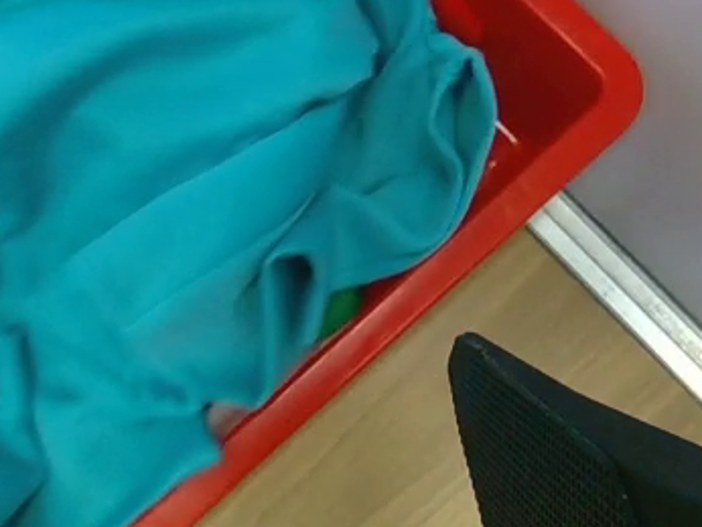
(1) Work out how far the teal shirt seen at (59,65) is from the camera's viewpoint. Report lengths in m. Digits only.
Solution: 0.21
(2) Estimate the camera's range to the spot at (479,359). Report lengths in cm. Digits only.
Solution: 14
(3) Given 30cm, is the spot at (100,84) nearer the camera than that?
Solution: Yep
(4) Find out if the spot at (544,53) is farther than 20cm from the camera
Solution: Yep
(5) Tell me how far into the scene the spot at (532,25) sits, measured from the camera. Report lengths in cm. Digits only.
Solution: 28
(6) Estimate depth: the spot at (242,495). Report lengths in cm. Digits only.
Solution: 33
